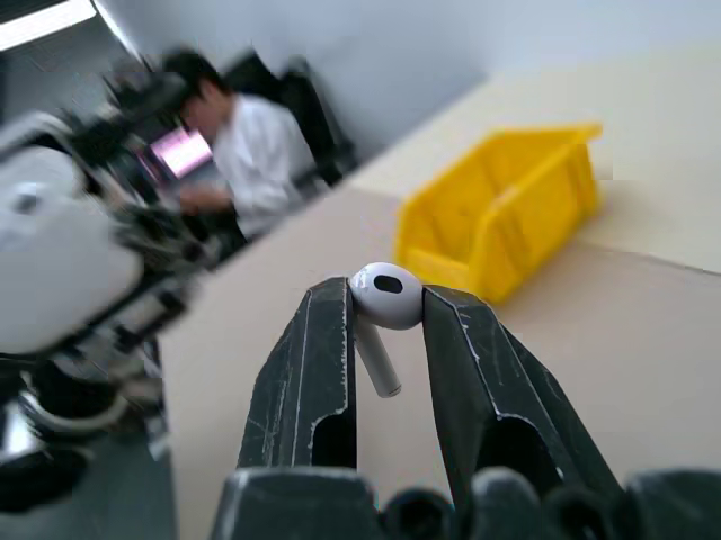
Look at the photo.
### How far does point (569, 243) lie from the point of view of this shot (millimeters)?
350 millimeters.

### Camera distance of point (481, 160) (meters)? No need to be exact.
0.44 meters.

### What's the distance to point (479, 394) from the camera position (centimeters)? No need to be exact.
6 centimeters.

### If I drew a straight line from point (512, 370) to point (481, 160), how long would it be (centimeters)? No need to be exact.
41 centimeters.

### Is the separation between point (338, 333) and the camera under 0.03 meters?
No.

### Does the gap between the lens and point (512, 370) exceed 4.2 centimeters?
Yes.

